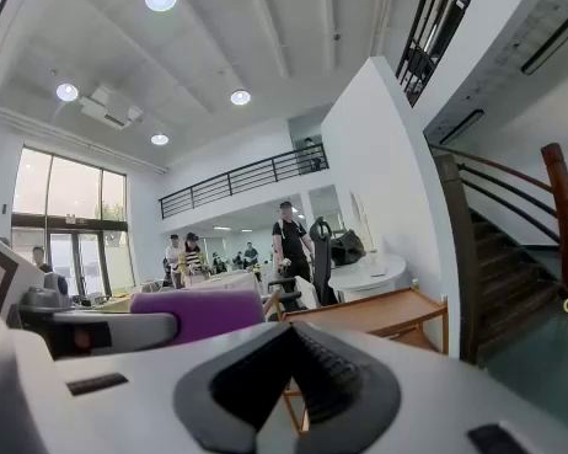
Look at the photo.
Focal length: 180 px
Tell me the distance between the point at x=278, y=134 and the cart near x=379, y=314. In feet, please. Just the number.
17.5
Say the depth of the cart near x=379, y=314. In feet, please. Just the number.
1.8
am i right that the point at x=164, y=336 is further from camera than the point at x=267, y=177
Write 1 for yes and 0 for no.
0
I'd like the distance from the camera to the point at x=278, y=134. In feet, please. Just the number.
16.3
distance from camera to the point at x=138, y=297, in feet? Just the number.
0.4
